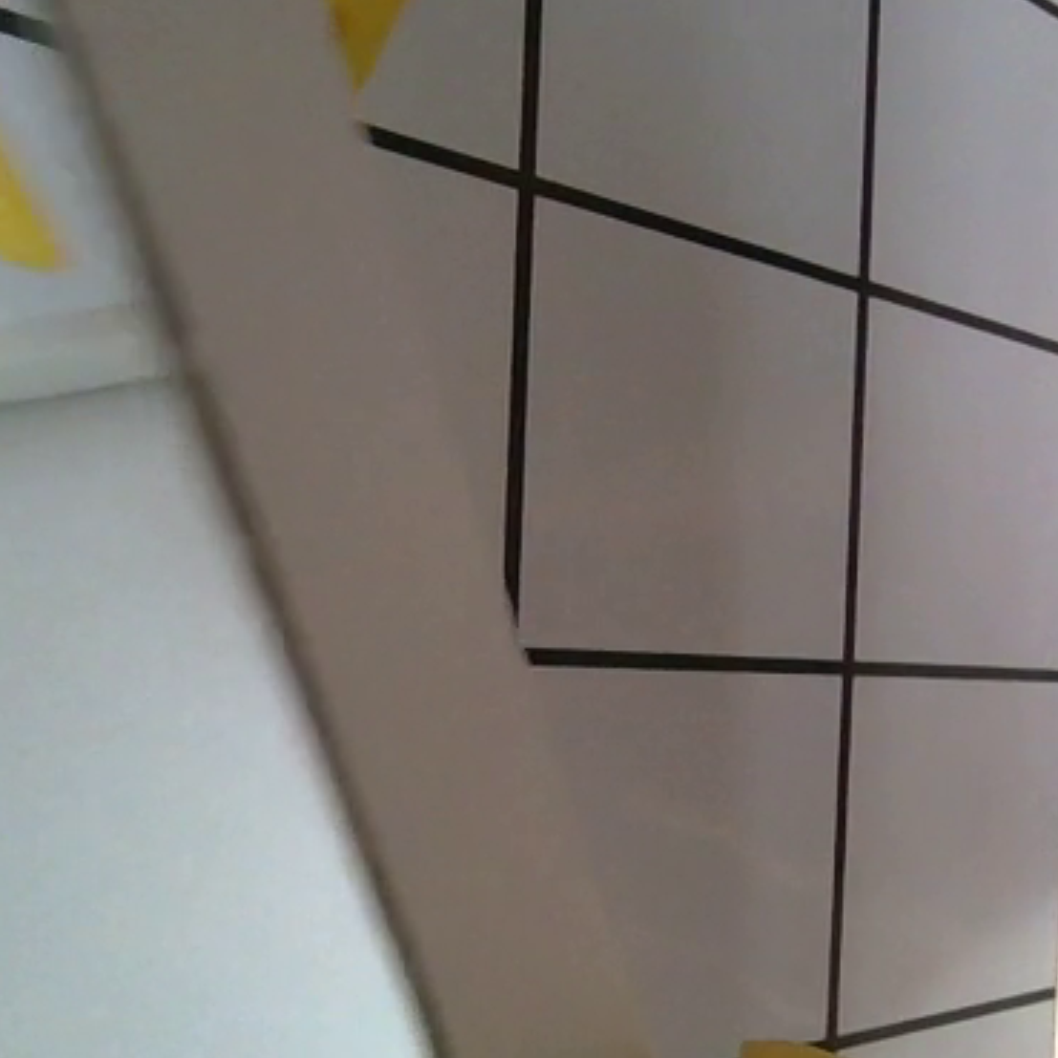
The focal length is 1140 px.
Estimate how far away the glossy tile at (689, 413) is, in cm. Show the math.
Actual size ≈ 9.4 cm
Edges: (680, 648), (696, 247)
Size in the image = √((696 - 680)² + (648 - 247)²) = 401 px
Depth = focal length · actual size / size in the image = 1140 · 9.4 / 401 = 26.7 cm
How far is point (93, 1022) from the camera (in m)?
0.196
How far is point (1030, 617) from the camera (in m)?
0.341
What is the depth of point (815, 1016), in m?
0.297
